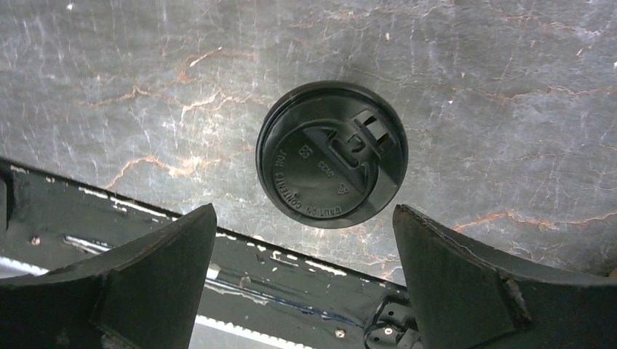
How wide is the black lid at (332, 141) from the gripper's point of view?
a) 3.4in
b) 6.2in
a
For this image, determine the depth of the black lid at (332, 141).
a) 0.8in
b) 3.3in
c) 1.6in
d) 6.8in
d
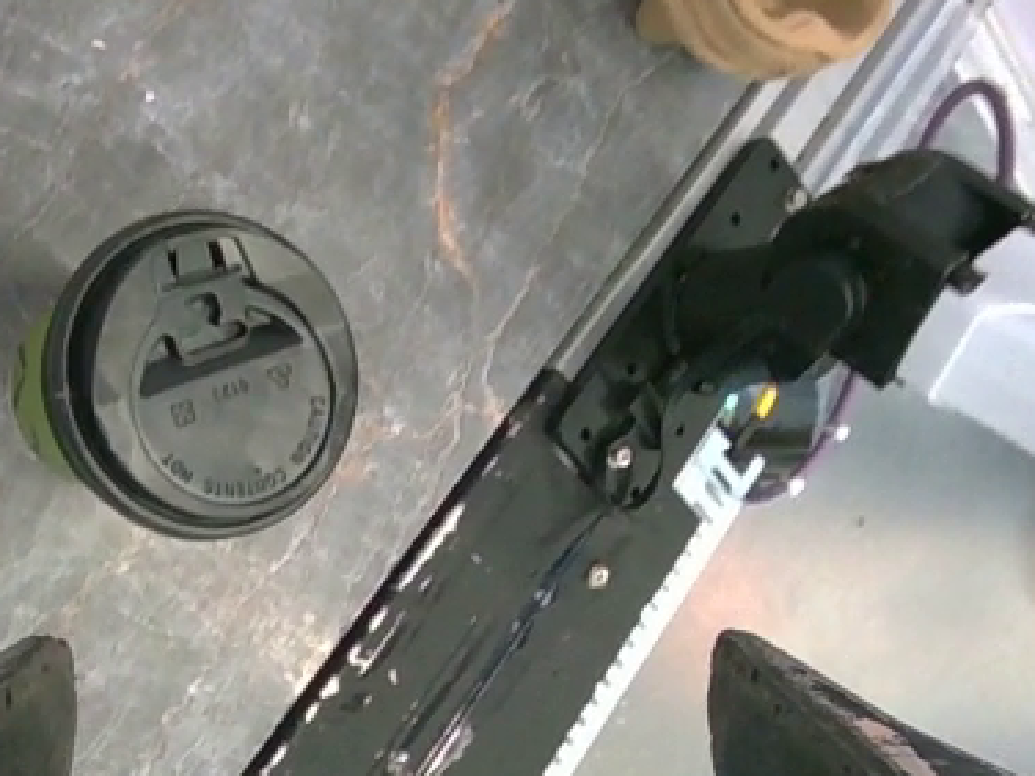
How wide is the lid at (199, 372) from the gripper's point of view?
a) 5.3in
b) 13.4in
c) 8.4in
d) 3.3in
d
For this image, determine the depth of the lid at (199, 372).
a) 6.5in
b) 12.5in
b
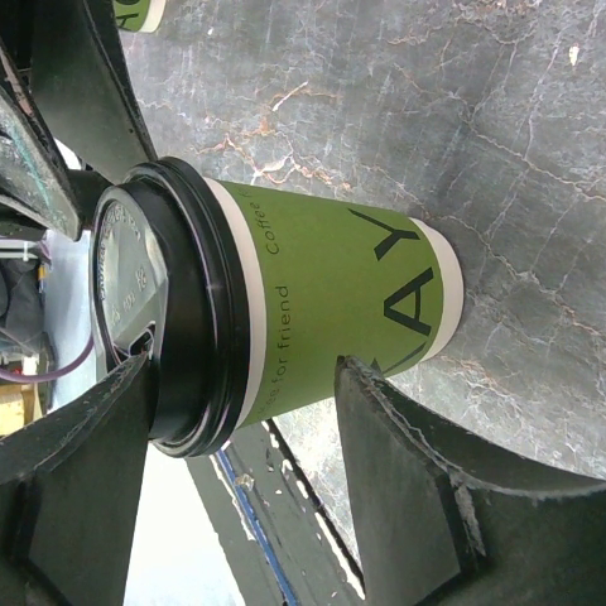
How wide is the black-lidded green paper cup at (273, 280) from the gripper's point of view?
a) 1.5in
b) 2.8in
b
For this image, determine the depth of the black-lidded green paper cup at (273, 280).
a) 2.8in
b) 24.3in
c) 11.8in
d) 5.8in
d
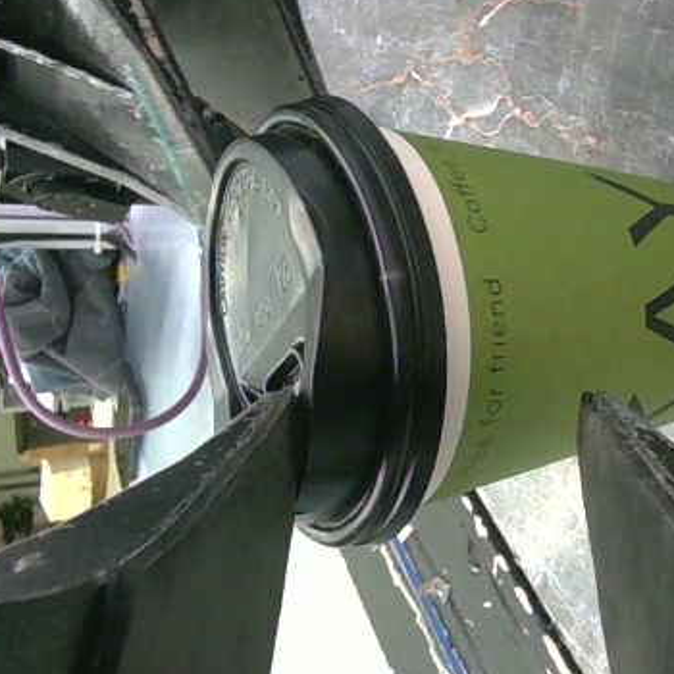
For this image, determine the depth of the black-lidded green paper cup at (522, 282).
a) 1.3in
b) 0.6in
c) 2.8in
d) 6.1in
d
